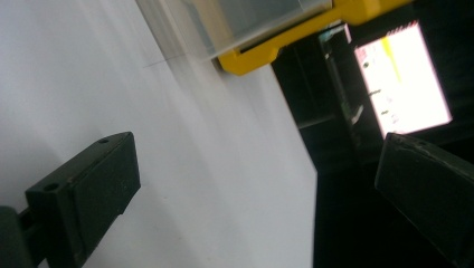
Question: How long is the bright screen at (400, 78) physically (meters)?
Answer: 0.616 m.

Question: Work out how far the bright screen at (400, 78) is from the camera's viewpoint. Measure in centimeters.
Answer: Somewhere near 147.3 cm.

